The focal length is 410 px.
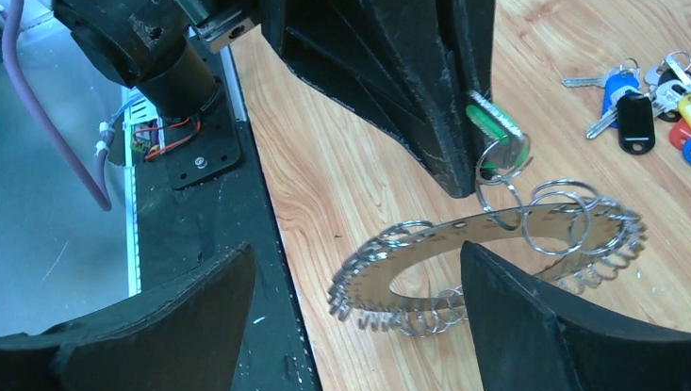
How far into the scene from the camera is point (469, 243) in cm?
13.3

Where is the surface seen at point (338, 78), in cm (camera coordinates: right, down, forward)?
(-0.2, -4.0, 13.9)

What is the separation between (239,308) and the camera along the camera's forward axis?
0.132m

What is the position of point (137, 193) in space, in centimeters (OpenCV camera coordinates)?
(-19.0, -0.2, 37.6)

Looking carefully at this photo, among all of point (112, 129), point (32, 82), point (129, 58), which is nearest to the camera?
point (129, 58)

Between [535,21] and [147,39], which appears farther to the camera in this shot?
[535,21]

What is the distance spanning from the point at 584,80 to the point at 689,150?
8.9 centimetres

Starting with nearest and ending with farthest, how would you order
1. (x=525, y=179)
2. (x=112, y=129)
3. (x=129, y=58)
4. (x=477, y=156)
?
(x=477, y=156) < (x=525, y=179) < (x=129, y=58) < (x=112, y=129)

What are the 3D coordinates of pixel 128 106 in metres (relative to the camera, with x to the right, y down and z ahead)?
(-0.233, -0.095, 0.443)

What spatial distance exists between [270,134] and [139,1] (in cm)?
13.9

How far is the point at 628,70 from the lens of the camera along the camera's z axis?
0.304 m

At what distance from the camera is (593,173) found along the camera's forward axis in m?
0.276

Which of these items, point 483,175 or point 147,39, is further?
point 147,39

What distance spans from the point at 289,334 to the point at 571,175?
227mm

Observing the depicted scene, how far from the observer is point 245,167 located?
0.360 m

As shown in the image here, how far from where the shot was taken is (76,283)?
345 mm

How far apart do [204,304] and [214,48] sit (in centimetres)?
7.7

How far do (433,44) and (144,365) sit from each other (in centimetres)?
9.1

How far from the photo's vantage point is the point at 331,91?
0.138 metres

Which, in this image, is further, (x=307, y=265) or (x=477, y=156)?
(x=307, y=265)

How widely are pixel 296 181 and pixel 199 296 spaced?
244 millimetres

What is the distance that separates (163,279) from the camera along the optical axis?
1.057 ft

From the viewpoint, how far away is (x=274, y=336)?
280 mm
